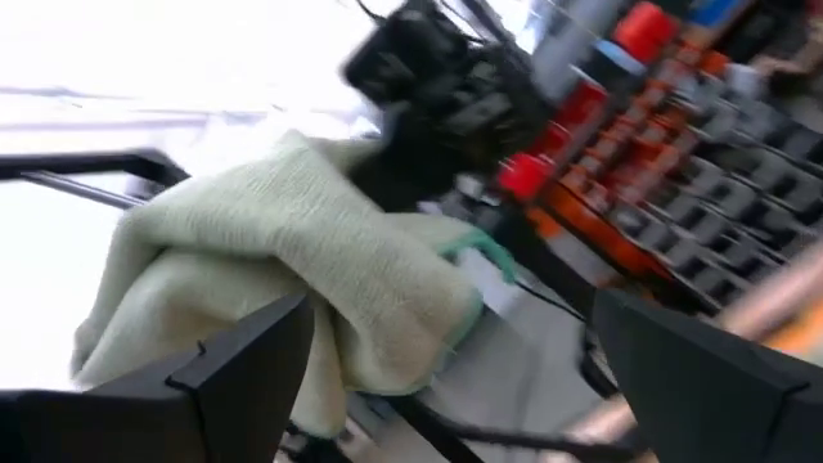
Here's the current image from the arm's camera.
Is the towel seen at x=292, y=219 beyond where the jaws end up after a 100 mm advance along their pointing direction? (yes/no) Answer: No
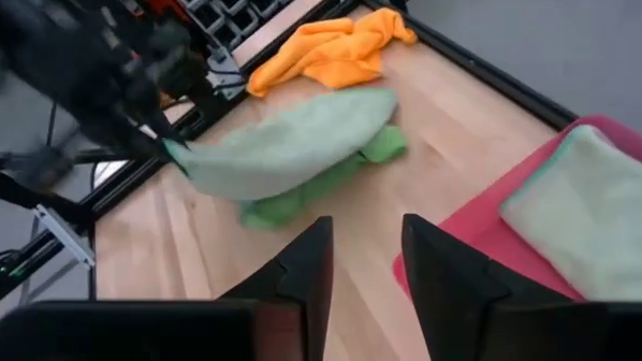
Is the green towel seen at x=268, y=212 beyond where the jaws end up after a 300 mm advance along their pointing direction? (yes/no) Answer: Yes
